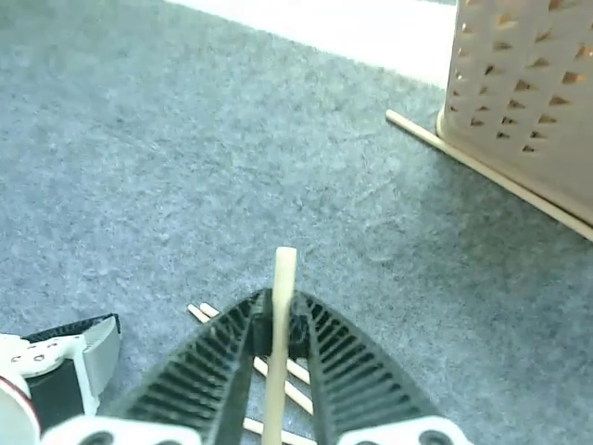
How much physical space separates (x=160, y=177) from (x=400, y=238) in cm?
18.1

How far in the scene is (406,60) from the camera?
295 millimetres

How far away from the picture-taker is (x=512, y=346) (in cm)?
23.0

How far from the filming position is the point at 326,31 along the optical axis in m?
0.32

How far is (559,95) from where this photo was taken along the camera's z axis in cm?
17.9

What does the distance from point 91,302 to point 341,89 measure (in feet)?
0.77

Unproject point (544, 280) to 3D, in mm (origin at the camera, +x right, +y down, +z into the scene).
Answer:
(133, 32, 236)

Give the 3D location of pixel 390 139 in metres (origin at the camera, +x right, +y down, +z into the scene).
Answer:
(0.056, -0.056, 0.281)

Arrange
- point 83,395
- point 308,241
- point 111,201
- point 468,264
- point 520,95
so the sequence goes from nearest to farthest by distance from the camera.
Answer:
point 520,95 → point 83,395 → point 468,264 → point 308,241 → point 111,201

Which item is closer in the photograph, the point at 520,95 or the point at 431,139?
the point at 520,95

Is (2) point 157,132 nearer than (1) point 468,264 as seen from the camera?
No

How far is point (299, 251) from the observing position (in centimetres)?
27.2

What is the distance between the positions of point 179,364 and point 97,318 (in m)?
0.20

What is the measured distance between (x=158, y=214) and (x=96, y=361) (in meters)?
0.11

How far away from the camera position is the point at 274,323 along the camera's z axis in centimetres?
12.6

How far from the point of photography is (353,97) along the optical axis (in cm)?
29.6

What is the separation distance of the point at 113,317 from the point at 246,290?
0.09 metres

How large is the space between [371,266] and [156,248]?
0.15 m

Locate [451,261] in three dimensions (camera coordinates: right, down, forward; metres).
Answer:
(0.086, 0.023, 0.250)

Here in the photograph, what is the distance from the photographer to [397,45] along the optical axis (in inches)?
11.82

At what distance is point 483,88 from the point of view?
20.9 centimetres

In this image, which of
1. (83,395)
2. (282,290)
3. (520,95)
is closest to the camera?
(282,290)
